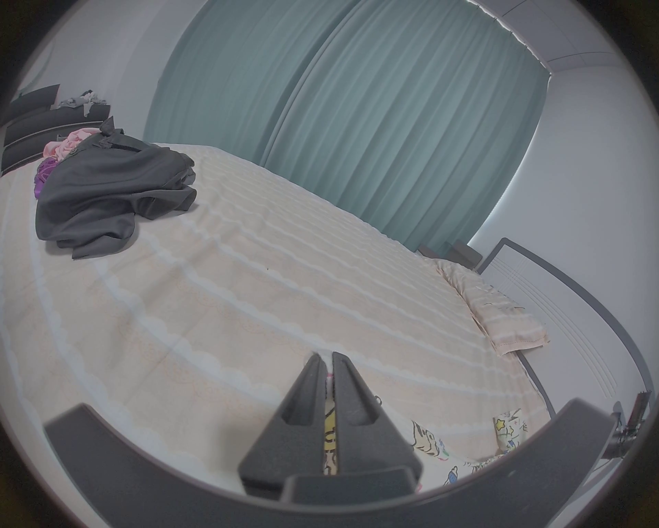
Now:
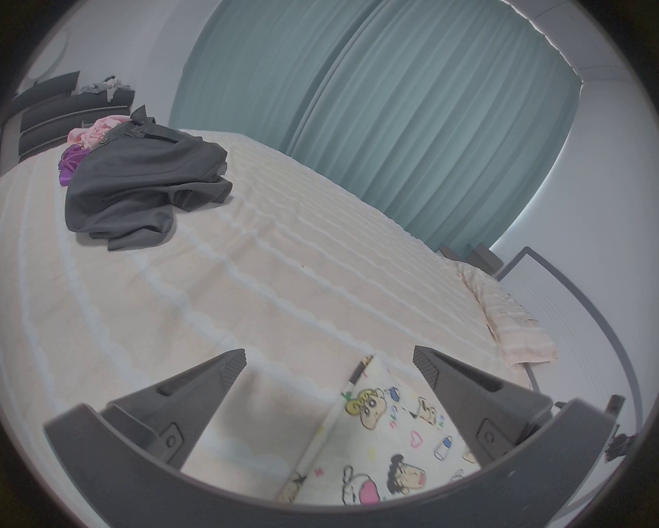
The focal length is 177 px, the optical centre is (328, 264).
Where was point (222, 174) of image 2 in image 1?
[189, 184]
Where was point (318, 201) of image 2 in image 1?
[288, 207]
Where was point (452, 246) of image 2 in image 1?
[430, 245]
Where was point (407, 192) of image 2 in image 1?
[381, 196]
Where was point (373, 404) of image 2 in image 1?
hidden
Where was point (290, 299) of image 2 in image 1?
[251, 302]
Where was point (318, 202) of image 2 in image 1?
[289, 208]
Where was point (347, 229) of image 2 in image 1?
[319, 232]
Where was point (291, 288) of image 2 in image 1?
[253, 291]
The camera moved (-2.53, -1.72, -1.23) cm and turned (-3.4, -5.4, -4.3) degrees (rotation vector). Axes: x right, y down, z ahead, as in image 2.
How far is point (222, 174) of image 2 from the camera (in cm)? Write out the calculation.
Match in image 1: (189, 184)
Lens distortion: too large to triangulate
Depth ≈ 37.1 cm
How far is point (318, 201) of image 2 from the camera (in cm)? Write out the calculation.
Match in image 1: (288, 207)
Lens distortion: small
Corrected for the turn = (288, 207) rotated by (3.4, 5.4, 4.3) degrees = (309, 194)
Shift in x = 309 - 318 = -9 px, too small to triangulate
Depth ≈ 54.8 cm
